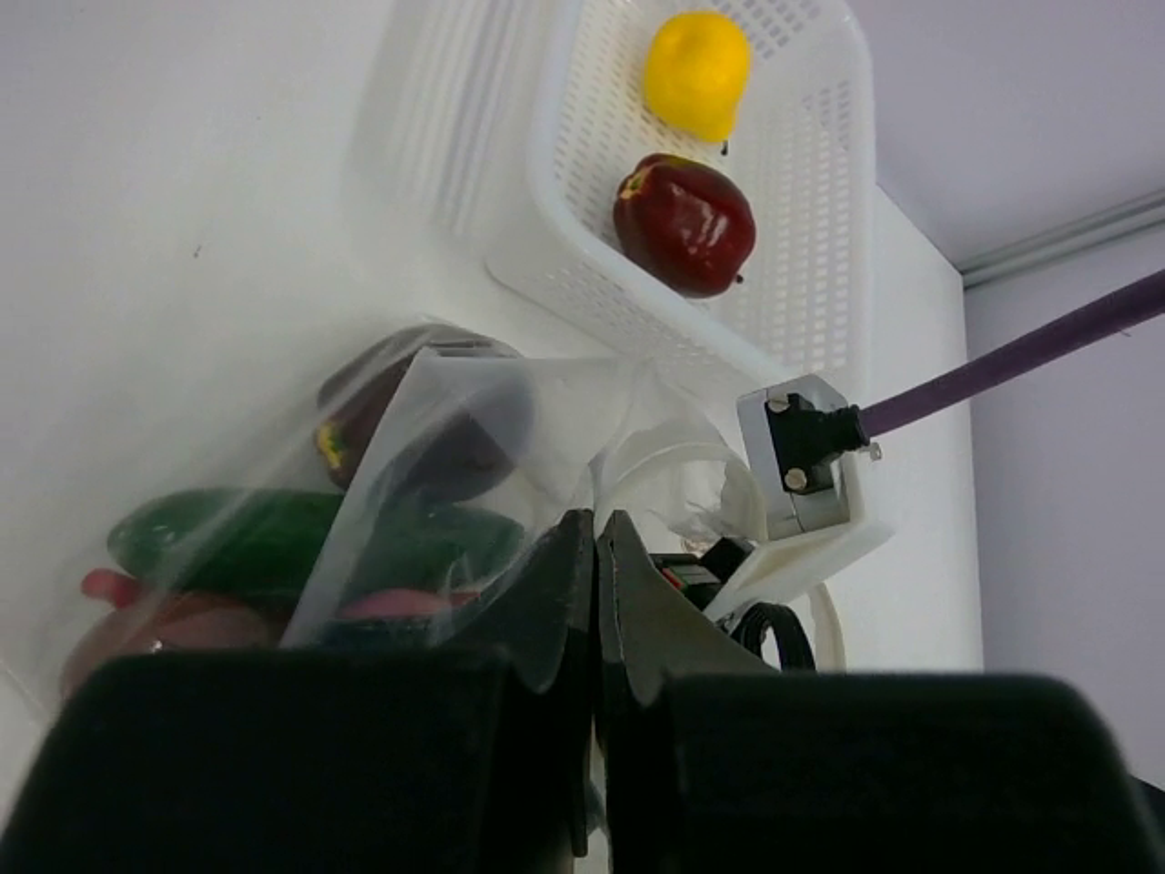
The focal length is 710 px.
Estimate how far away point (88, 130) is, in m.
0.275
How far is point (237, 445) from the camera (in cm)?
28.8
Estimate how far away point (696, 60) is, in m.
0.465
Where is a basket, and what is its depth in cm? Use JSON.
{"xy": [794, 319], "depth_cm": 48.1}
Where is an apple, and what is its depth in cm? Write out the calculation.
Location: (685, 226)
Opposite edges: (625, 180), (743, 263)
Span in the image = √((743 - 625)² + (263 - 180)²) = 144 px
Real span ≈ 8.5 cm
Distance from the camera = focal length × real span / span in the image = 710 × 8.5 / 144 = 41.9 cm
